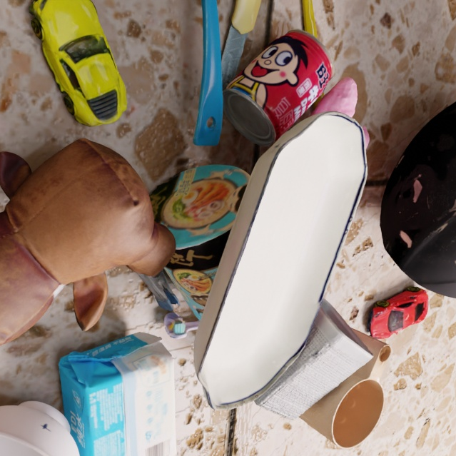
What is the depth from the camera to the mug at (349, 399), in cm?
74.6
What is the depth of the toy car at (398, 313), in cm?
86.0
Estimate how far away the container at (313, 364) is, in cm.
68.4
